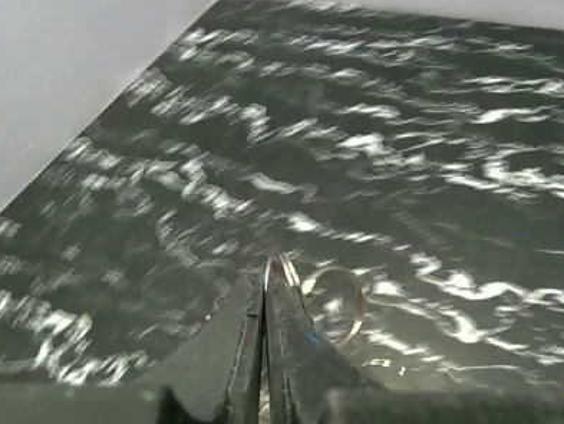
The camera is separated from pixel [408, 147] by 607 mm.
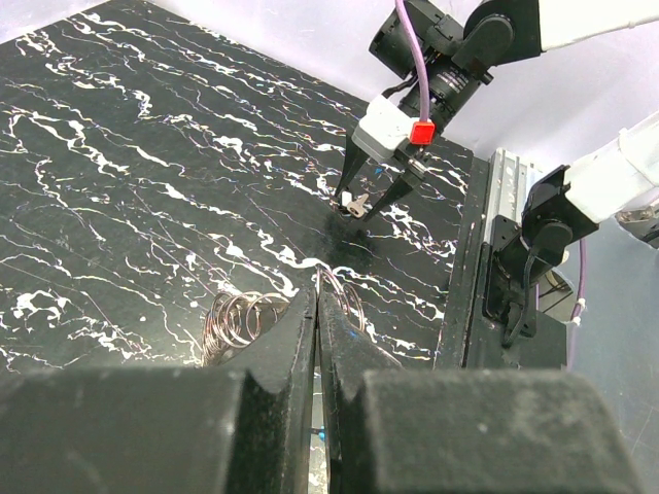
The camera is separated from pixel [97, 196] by 453 mm.
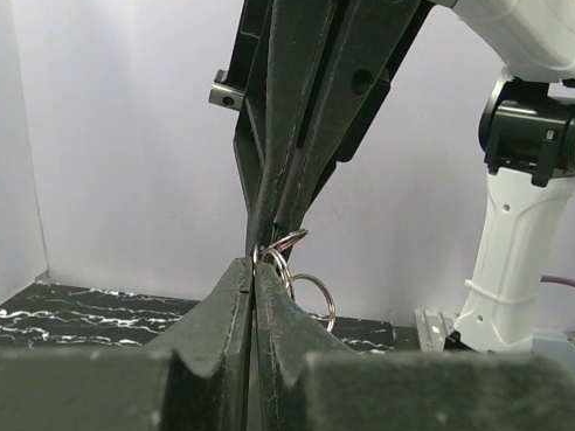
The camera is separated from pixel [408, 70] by 696 mm.
